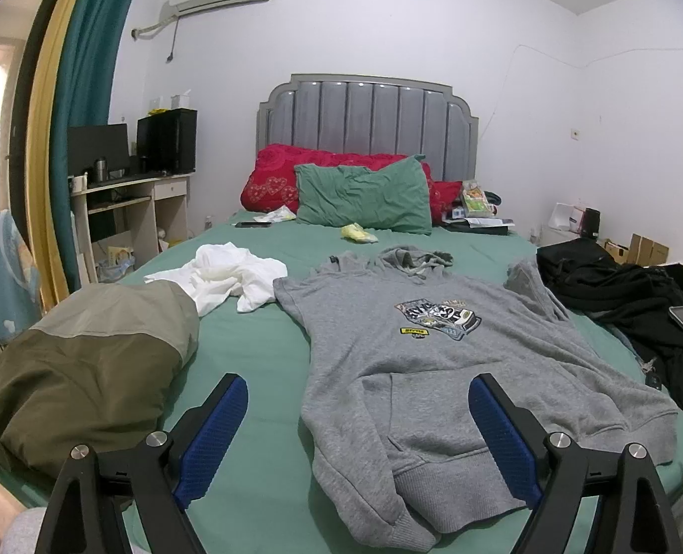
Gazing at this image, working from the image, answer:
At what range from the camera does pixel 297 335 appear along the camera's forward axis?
49.0 cm

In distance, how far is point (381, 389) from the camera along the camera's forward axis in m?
0.34

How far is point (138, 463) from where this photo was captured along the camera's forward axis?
0.185 feet

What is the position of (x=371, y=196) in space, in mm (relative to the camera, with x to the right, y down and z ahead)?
(128, -355, 1326)

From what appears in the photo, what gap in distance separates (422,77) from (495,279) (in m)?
1.69

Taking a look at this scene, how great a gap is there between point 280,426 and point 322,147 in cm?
188.8

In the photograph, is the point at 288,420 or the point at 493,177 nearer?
the point at 288,420

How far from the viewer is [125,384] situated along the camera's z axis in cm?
24.0

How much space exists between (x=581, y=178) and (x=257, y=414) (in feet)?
9.51

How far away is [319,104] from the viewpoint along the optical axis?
70.34 inches

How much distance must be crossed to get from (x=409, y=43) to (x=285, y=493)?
7.753ft

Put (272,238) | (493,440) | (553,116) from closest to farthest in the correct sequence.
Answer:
(493,440) → (272,238) → (553,116)

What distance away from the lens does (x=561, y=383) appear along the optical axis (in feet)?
1.12

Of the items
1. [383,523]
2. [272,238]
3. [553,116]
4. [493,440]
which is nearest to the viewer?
[493,440]

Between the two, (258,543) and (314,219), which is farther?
(314,219)

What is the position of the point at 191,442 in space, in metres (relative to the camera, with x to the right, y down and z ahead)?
(-0.043, 0.045, 0.069)

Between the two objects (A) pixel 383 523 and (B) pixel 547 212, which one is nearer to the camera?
(A) pixel 383 523

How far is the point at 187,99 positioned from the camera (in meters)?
1.62

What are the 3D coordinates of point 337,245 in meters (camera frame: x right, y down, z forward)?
(-0.015, -0.109, 1.066)

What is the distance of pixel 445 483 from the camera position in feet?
0.59

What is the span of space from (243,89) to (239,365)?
203.4 cm

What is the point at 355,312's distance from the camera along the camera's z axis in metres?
0.53

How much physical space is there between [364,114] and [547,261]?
5.013 ft
